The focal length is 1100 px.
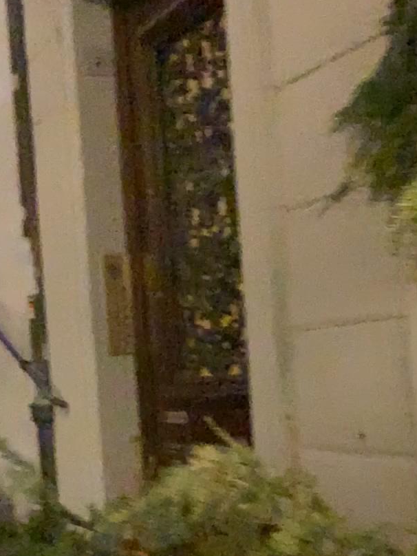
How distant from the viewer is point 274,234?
98.2 inches

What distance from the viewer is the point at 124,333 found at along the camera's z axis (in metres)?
3.57

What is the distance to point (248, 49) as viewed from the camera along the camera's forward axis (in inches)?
100

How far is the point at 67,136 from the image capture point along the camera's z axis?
3772mm

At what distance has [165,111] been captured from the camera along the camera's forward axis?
336cm

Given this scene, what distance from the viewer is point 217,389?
10.7 ft

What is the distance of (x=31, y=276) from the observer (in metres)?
4.00

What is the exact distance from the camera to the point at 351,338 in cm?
223

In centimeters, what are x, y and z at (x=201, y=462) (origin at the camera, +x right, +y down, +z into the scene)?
(-1, 28, 164)

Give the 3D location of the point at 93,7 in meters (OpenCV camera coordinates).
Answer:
(-0.38, -0.88, 3.70)

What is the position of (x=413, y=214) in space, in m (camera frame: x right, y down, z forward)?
(0.30, -0.09, 1.67)

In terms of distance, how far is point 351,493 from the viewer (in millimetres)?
2249
